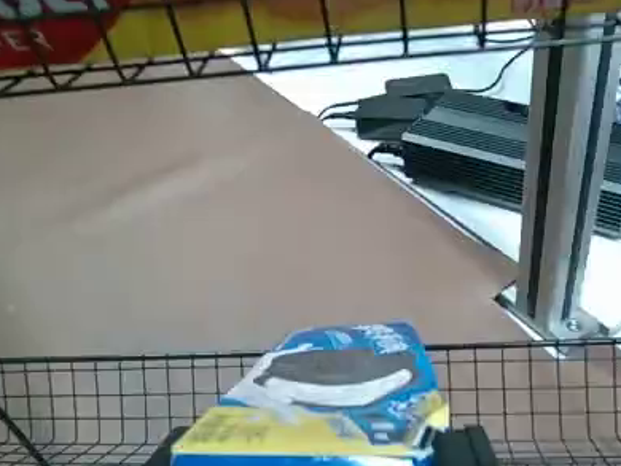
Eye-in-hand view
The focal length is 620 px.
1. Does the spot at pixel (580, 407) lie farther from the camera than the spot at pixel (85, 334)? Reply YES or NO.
NO.
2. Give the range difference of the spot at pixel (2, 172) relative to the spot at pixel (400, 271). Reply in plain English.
Just about 27.3 cm.
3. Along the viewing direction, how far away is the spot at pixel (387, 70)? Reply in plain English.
Estimated at 91.4 cm.
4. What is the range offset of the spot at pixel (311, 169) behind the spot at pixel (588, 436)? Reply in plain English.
Roughly 33.5 cm.
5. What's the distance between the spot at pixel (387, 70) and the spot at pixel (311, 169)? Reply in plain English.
Approximately 26.5 cm.
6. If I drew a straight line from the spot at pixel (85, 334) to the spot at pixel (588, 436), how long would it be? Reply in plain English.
Around 43.9 cm.
